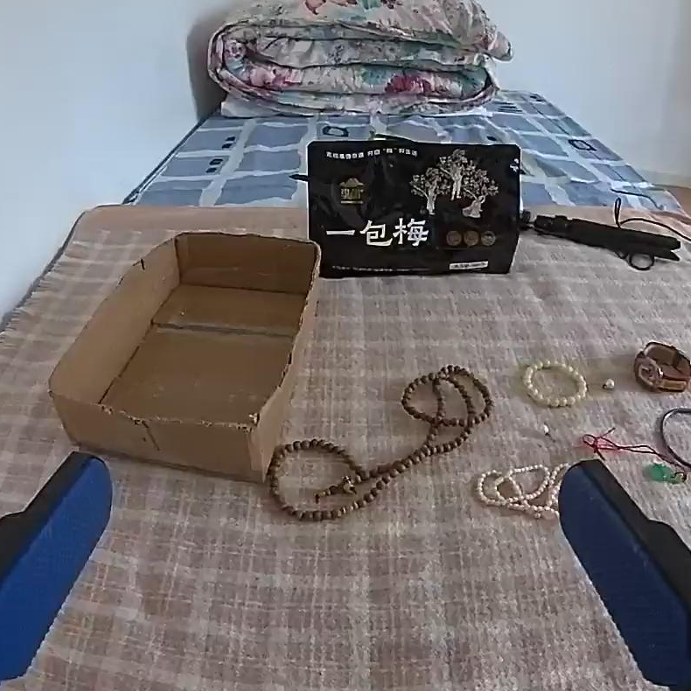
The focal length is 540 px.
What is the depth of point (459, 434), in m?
0.402
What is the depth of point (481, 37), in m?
1.129
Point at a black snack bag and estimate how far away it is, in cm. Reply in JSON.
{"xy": [415, 211], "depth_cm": 57.4}
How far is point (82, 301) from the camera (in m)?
0.559
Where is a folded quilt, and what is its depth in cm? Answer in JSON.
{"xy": [354, 49], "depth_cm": 119.8}
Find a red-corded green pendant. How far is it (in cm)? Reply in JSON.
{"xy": [665, 475], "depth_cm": 34.9}
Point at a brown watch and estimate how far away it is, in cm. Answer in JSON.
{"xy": [662, 366], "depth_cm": 45.2}
